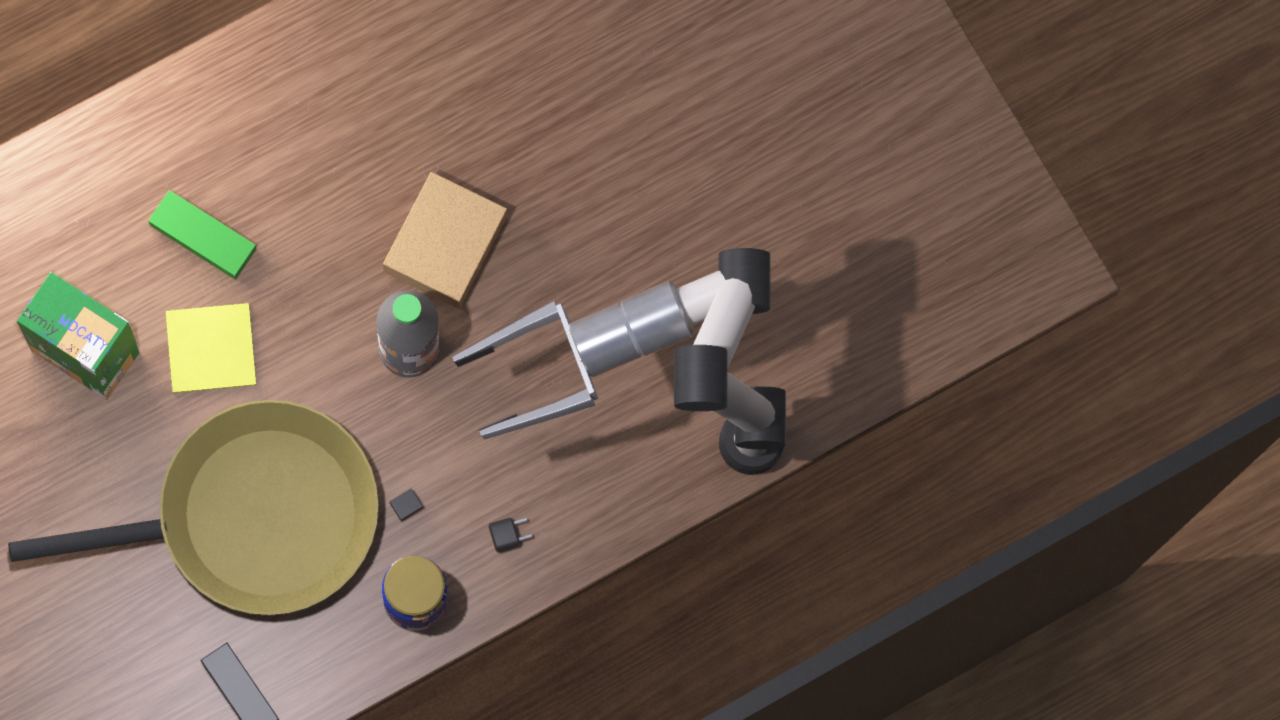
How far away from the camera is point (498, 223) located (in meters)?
4.568

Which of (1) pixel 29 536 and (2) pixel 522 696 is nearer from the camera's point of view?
(1) pixel 29 536

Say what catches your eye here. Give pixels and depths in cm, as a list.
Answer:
- block (202, 235): 456.7 cm
- pan (254, 509): 452.8 cm

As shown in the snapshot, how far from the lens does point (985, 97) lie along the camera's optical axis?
15.309ft

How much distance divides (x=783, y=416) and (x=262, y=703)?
2.136 feet

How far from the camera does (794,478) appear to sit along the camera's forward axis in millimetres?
5397

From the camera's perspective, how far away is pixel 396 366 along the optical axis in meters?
4.522

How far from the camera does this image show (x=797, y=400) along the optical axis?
15.041 feet

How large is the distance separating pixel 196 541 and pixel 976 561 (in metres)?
1.277

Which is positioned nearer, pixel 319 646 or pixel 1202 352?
pixel 319 646

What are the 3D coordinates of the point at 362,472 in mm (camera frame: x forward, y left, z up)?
(4513, 307, -124)

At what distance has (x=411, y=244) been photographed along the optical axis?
14.958 ft

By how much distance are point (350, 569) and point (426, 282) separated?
1.094 feet

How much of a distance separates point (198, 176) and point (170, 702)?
597 millimetres

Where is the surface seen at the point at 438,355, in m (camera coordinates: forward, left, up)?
(4.577, 0.226, 0.005)

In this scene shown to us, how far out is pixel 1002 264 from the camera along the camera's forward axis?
15.181 feet

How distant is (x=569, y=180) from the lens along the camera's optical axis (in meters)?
4.624
